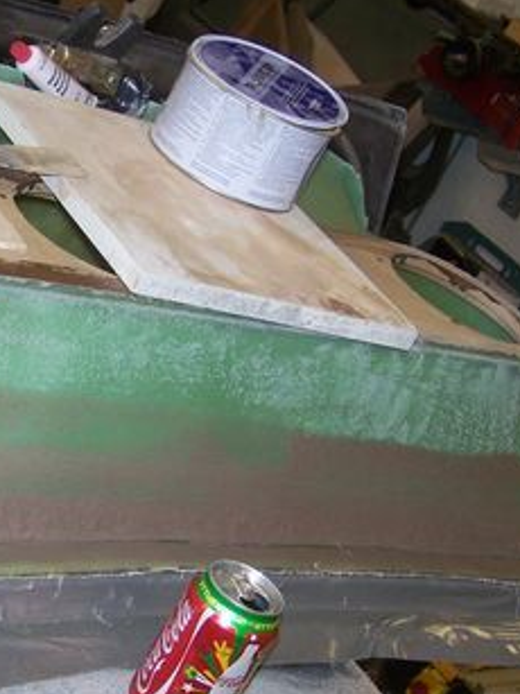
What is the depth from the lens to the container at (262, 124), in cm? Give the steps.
Edge pixels: (172, 85), (319, 159)
Real span across the view ≈ 13.8 cm
Span in the image = sqrt((319 - 172)^2 + (159 - 85)^2) = 165 px
Focal length ≈ 1590 px
Depth = focal length * real span / span in the image = 1590 * 13.8 / 165 = 133.0 cm
